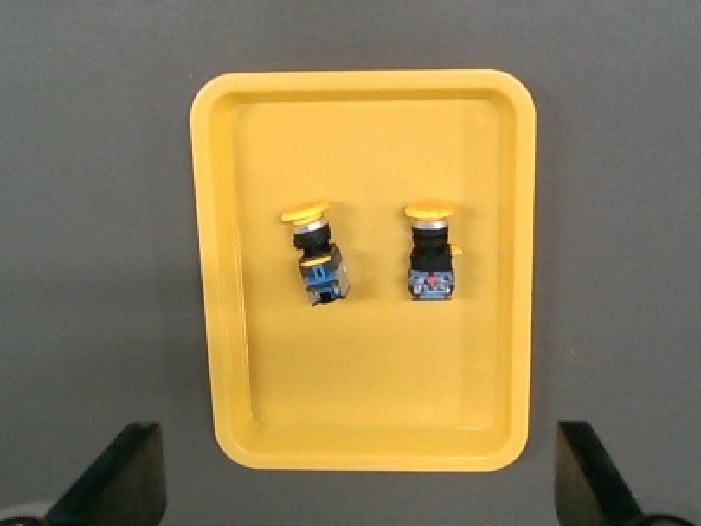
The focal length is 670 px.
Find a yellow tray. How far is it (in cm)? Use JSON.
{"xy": [376, 379], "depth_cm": 58.3}
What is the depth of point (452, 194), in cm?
54.6
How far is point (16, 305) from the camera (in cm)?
59.2
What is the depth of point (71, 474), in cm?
62.2
